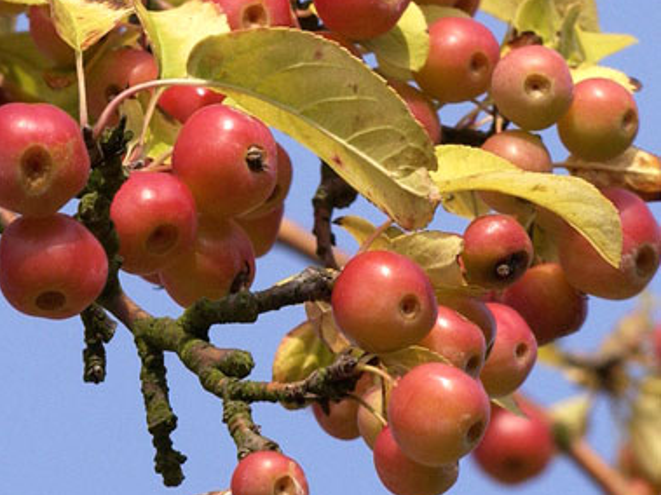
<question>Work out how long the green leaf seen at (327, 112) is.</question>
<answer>0.061 metres.</answer>
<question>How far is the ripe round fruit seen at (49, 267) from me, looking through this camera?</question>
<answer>0.553 metres.</answer>
